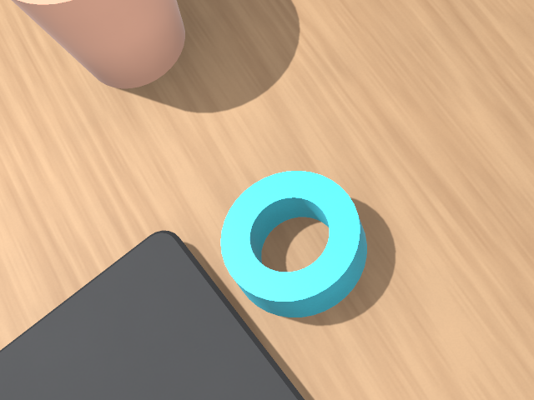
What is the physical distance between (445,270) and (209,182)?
11.0cm

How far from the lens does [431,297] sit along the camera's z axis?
1.253 feet

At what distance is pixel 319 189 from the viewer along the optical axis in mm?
392

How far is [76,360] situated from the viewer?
39.3cm

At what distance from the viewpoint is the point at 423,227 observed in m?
0.40

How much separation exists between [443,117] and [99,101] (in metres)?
0.16

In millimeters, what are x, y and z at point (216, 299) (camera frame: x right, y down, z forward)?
(-20, 40, 390)

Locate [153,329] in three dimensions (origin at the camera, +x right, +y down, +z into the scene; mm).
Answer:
(-45, 52, 391)

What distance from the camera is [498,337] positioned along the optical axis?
1.211ft

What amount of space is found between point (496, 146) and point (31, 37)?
9.24 inches

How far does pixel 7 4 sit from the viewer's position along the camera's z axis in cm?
50.2

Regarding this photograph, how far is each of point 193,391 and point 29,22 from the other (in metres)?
0.22

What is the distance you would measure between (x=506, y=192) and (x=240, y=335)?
12.0cm

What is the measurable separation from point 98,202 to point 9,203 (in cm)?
4.4

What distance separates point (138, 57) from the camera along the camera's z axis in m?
0.44

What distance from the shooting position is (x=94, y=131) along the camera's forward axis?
1.491 feet

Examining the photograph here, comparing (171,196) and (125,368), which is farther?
(171,196)

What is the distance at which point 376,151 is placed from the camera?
41.5 cm

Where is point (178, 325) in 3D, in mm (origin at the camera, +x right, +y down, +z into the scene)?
(-35, 50, 389)

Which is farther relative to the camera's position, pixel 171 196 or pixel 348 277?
pixel 171 196
